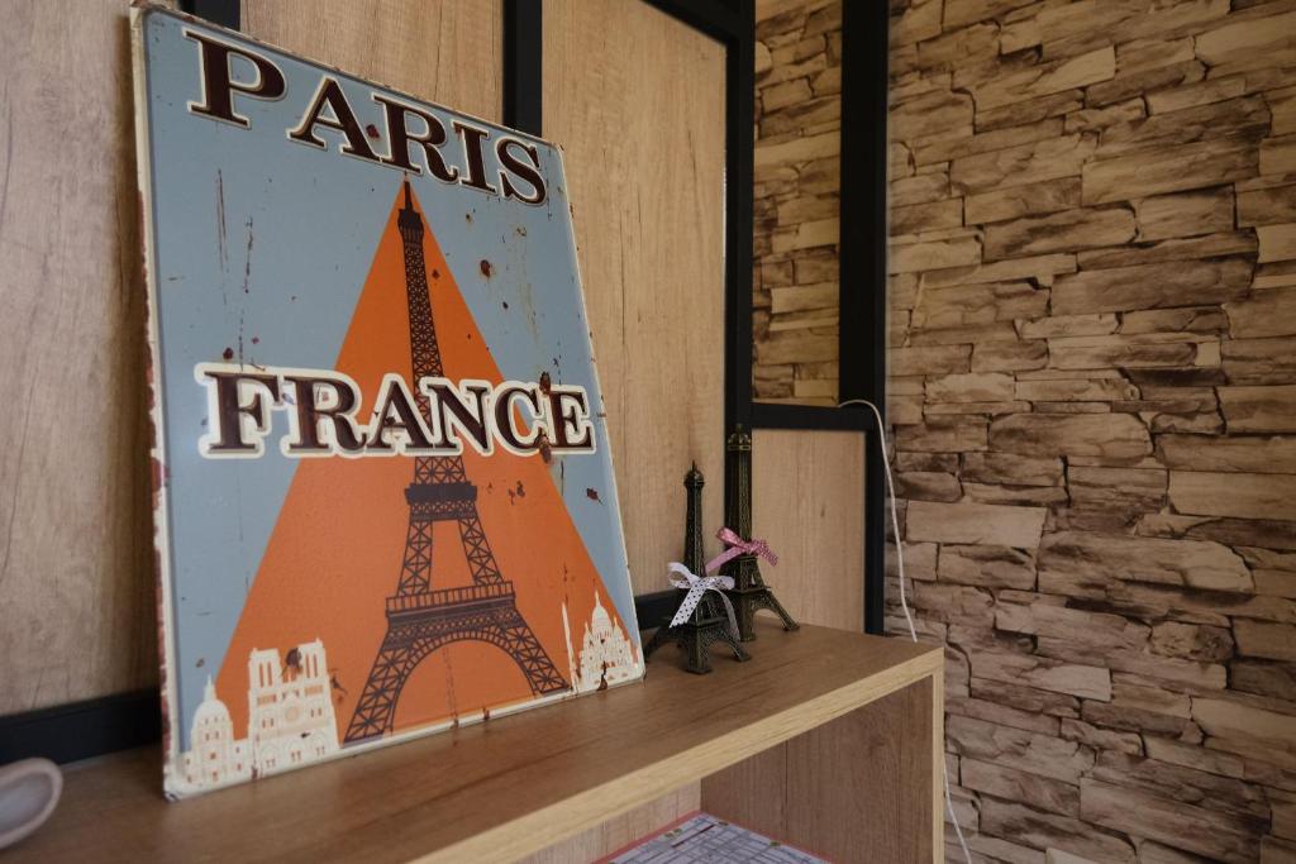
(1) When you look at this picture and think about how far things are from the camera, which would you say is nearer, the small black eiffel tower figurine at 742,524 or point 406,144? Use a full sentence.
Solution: Comparing the small black eiffel tower figurine at 742,524 and point 406,144, the smaller distance from the camera belongs to point 406,144.
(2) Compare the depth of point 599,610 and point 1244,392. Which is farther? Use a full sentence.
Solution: Between point 599,610 and point 1244,392, the more distant from the lens is point 1244,392.
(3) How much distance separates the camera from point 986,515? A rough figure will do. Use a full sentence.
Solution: Judging by eye, point 986,515 is 0.84 m from the camera.
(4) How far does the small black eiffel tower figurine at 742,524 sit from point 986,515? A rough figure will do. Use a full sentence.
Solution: The small black eiffel tower figurine at 742,524 lies at a distance from point 986,515 of about 0.33 m.
